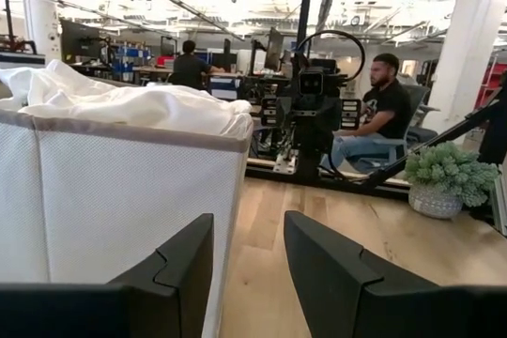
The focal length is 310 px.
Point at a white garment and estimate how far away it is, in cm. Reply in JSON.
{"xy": [192, 117], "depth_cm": 30.0}
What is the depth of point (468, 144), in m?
0.702
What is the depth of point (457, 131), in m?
0.694
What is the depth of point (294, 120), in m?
0.599
